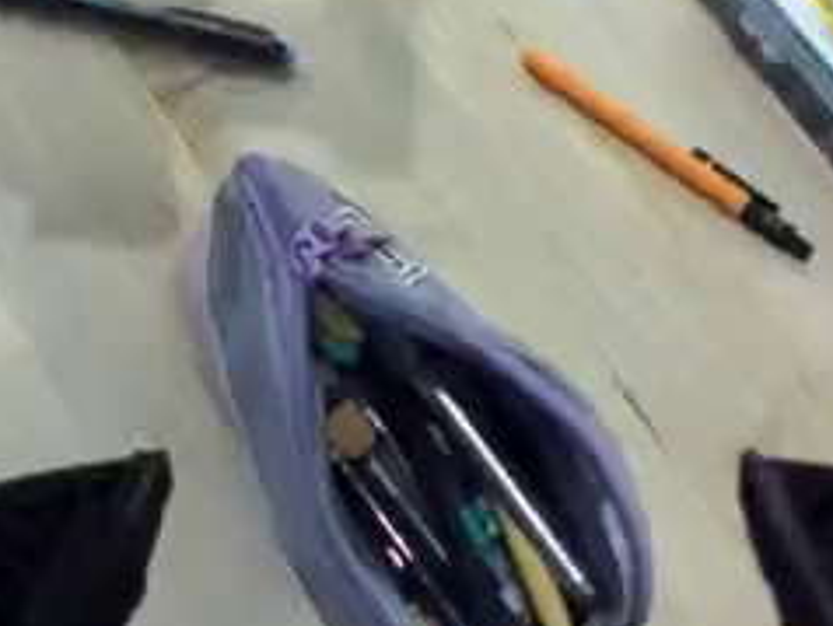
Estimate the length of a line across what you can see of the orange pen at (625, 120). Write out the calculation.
Physical span ≈ 14.4 cm
Edges: (524, 52), (810, 247)
Apparent span = √((810 − 524)² + (247 − 52)²) = 346 px
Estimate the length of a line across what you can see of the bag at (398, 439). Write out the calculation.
Physical span ≈ 10.0 cm
Edges: (284, 547), (507, 339)
Apparent span = √((507 − 284)² + (547 − 339)²) = 305 px
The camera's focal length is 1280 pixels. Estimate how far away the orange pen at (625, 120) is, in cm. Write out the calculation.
Distance = focal length × physical span ÷ apparent span = 1280 × 14.4 ÷ 346 = 53.3 cm
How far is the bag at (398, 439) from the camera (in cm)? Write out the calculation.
Distance = focal length × physical span ÷ apparent span = 1280 × 10.0 ÷ 305 = 42.0 cm
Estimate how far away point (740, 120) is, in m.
0.55
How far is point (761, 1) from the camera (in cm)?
53.1
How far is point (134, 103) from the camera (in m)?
0.52
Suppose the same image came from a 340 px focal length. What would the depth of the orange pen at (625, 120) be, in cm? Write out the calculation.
Distance = focal length × physical span ÷ apparent span = 340 × 14.4 ÷ 346 = 14.2 cm
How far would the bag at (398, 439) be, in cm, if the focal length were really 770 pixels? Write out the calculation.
Distance = focal length × physical span ÷ apparent span = 770 × 10.0 ÷ 305 = 25.2 cm
